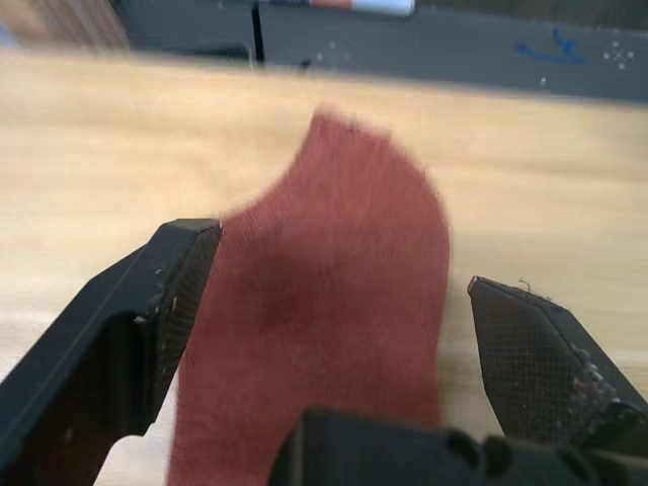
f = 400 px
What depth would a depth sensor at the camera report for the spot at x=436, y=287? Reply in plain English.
Looks like 126 mm.
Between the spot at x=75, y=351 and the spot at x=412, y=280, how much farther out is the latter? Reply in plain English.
Something like 68 mm.
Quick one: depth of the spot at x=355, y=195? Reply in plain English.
Looks like 131 mm.
